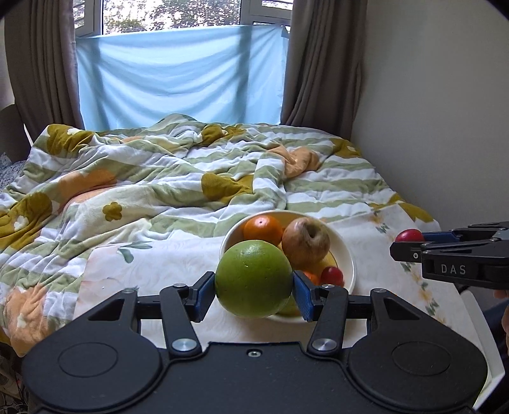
### Depth relative to the camera, the bowl at pixel 340,252 vs the green fruit at pixel 253,273: closer or farther?
farther

### With the gripper camera view in mind, would the green fruit at pixel 253,273 be wider than 9 centimetres? True or false?
false

### The bowl at pixel 340,252: which way does the green fruit at pixel 253,273 have to move to get there, right or left?
right

